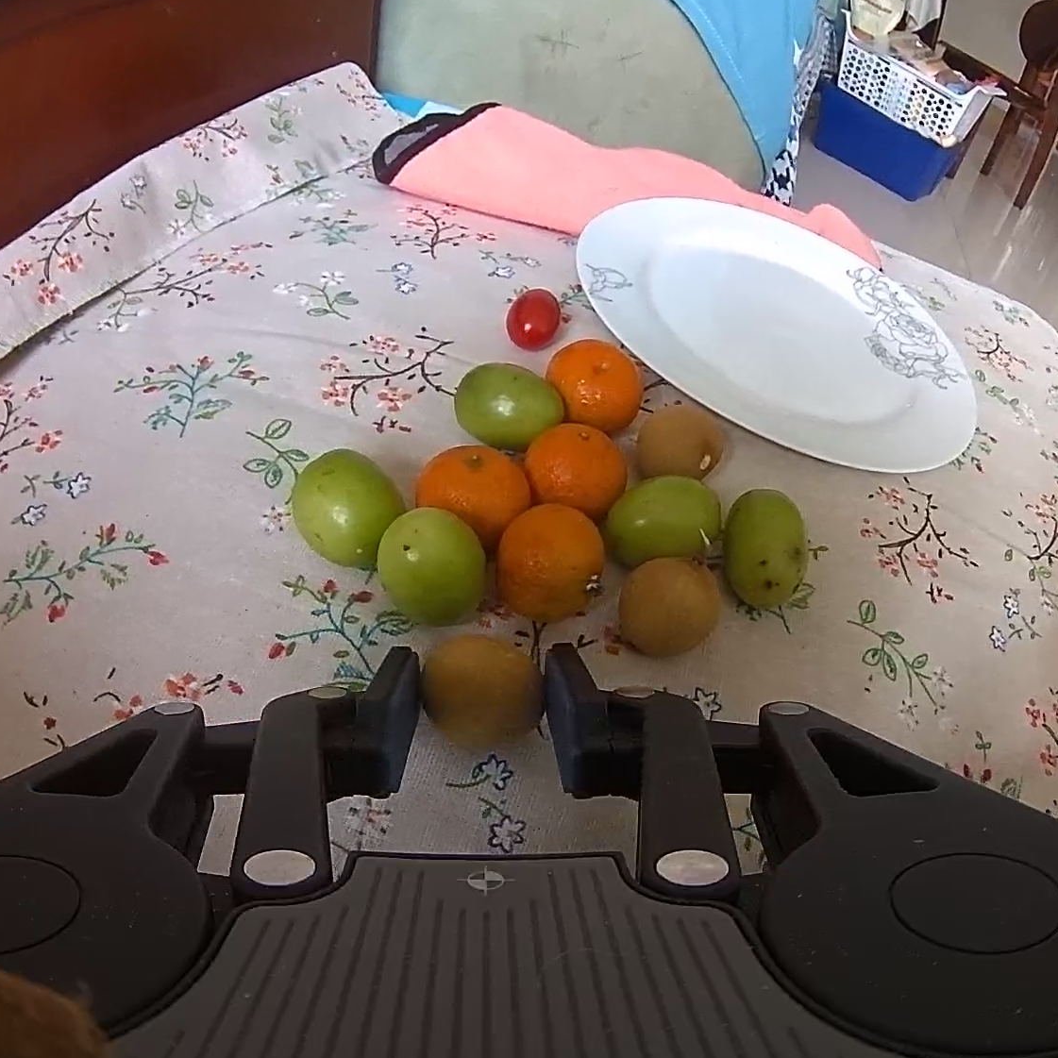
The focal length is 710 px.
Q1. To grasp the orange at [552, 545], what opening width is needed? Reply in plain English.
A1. To grasp the orange at [552, 545], the gripper must open about 2.7 centimetres.

